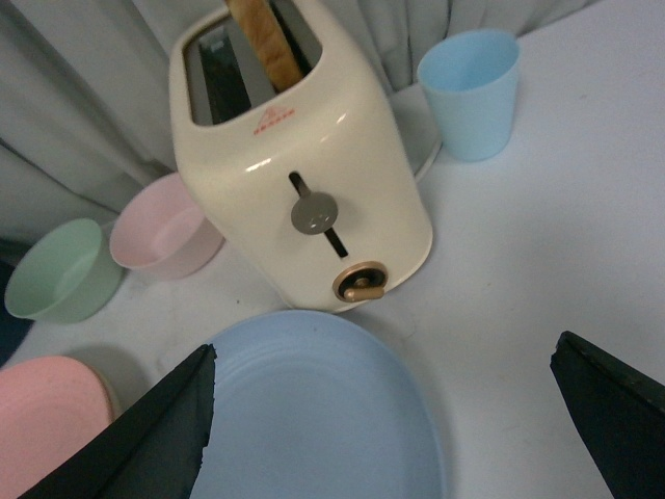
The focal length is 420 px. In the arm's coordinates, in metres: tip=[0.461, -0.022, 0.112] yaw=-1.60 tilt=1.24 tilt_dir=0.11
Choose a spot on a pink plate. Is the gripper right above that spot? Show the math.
Pink plate: at (46, 415)
Where the gripper would land: (462, 485)
Error right in the picture: about -0.344 m
Error up in the picture: about 0.070 m
Picture right, in the arm's axes = (cos(yaw), sin(yaw)) = (cos(-1.60), sin(-1.60)) = (-0.029, -1.000)
Picture up, in the arm's axes = (-sin(yaw), cos(yaw)) = (1.000, -0.029)
Move = error right * picture right + error up * picture up = -0.344 * (-0.029, -1.000) + 0.070 * (1.000, -0.029) = (0.080, 0.342) m
New position = tip + move = (0.461, -0.022) + (0.080, 0.342) = (0.541, 0.320) m
Distance to move = sqrt(0.080^2 + 0.342^2) = 0.351 m
Lined up (within 0.02 m)? 0.351 >= 0.02, so no
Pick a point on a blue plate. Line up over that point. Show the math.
Blue plate: at (311, 415)
Where the gripper would land: (462, 485)
Error right in the picture: about -0.091 m
Error up in the picture: about 0.046 m
Picture right, in the arm's axes = (cos(yaw), sin(yaw)) = (cos(-1.60), sin(-1.60)) = (-0.029, -1.000)
Picture up, in the arm's axes = (-sin(yaw), cos(yaw)) = (1.000, -0.029)
Move = error right * picture right + error up * picture up = -0.091 * (-0.029, -1.000) + 0.046 * (1.000, -0.029) = (0.049, 0.090) m
New position = tip + move = (0.461, -0.022) + (0.049, 0.090) = (0.510, 0.068) m
Distance to move = sqrt(0.049^2 + 0.090^2) = 0.102 m
Lined up already (within 0.02 m)? 0.102 >= 0.02, so no
